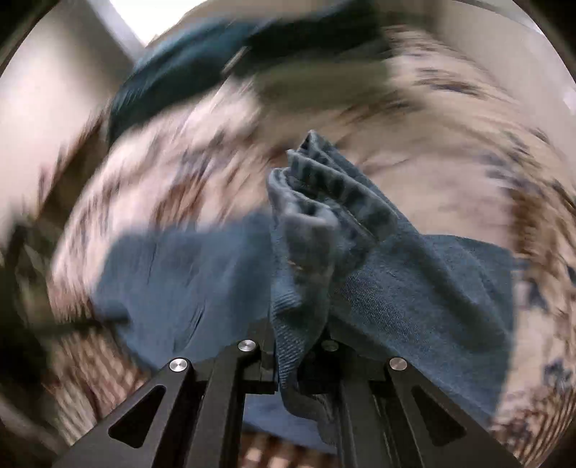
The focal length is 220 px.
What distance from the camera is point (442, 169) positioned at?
0.618ft

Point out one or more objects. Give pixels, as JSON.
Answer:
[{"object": "pants", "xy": [317, 223]}]
